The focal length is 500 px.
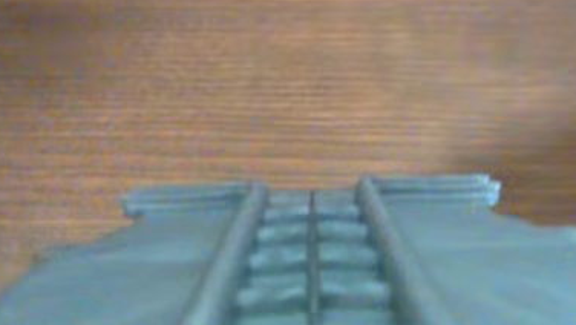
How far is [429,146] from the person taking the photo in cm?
22.8

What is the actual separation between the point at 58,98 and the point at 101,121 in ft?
0.070

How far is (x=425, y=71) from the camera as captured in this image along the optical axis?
22.7cm

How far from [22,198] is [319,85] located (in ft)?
0.480

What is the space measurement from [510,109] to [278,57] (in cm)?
11.0

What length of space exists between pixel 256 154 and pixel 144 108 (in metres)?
0.054

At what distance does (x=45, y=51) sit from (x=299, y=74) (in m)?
0.114

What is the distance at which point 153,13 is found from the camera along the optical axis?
230mm

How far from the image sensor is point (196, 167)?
0.763ft

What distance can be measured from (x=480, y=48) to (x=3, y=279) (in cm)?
24.6

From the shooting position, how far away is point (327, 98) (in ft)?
0.752

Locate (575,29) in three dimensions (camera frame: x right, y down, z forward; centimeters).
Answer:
(13.3, -6.1, 22.3)

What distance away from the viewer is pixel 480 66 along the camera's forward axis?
0.226m

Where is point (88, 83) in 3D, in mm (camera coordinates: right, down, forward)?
(-89, -35, 233)

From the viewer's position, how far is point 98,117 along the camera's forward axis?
0.766ft

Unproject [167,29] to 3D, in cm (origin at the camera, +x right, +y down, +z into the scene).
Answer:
(-5.3, -5.9, 23.0)

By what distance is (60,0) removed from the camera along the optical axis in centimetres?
23.1

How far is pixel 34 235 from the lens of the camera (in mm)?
237
